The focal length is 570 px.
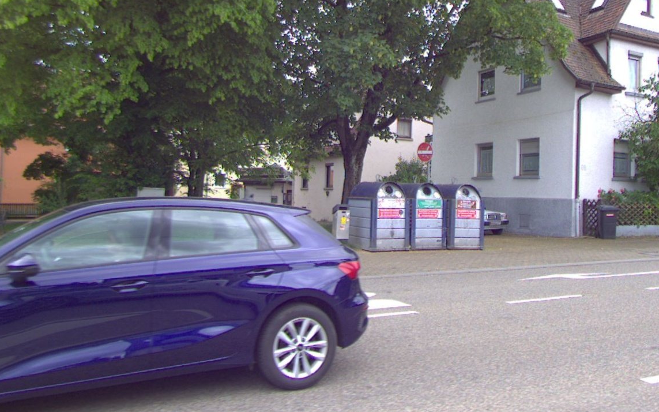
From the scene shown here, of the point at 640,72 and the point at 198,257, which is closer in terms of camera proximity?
the point at 198,257

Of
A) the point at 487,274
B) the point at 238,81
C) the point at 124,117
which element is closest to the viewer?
the point at 487,274

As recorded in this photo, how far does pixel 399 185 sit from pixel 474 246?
2503 mm

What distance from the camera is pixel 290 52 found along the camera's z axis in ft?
49.0

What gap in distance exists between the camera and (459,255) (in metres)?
13.1

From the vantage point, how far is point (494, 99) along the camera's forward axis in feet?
74.6

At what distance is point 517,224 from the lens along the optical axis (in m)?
21.4

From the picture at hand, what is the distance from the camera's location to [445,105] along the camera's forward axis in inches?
1004

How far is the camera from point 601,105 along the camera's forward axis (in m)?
19.8

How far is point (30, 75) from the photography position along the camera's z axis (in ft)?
47.6

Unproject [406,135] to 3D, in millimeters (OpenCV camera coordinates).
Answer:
(4798, -4235, 35178)

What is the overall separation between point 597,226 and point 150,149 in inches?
560

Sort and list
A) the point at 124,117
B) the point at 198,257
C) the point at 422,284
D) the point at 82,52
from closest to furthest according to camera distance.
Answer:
the point at 198,257 < the point at 422,284 < the point at 82,52 < the point at 124,117

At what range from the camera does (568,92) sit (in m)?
19.3

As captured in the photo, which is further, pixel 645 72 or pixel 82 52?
pixel 645 72

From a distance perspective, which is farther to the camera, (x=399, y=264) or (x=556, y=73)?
(x=556, y=73)

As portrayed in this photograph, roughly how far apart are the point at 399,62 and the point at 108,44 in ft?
30.1

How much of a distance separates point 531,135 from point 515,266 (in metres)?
10.5

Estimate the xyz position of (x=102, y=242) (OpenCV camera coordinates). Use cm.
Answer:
(-165, 26, 424)

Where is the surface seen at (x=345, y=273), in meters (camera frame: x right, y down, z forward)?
(0.13, 0.52, 4.65)

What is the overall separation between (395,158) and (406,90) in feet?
50.8

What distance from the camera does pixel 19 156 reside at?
40.5 meters

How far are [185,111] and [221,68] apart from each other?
1.40m
